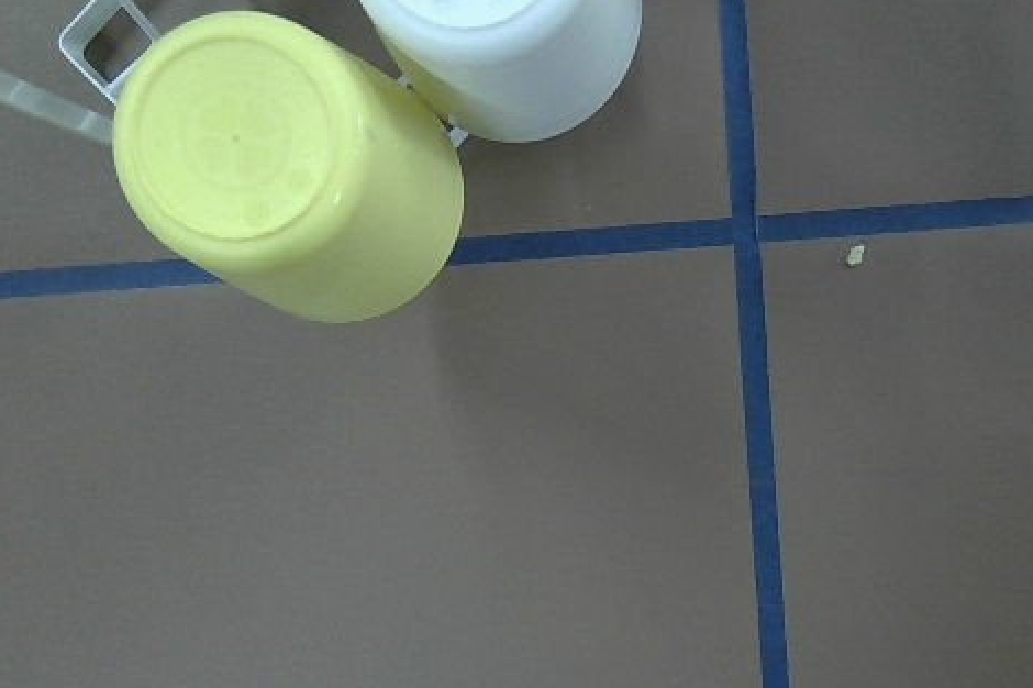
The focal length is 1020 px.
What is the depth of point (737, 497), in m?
0.378
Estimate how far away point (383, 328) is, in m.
0.381
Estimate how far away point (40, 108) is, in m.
0.271
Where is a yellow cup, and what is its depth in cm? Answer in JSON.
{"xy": [273, 161], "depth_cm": 22.3}
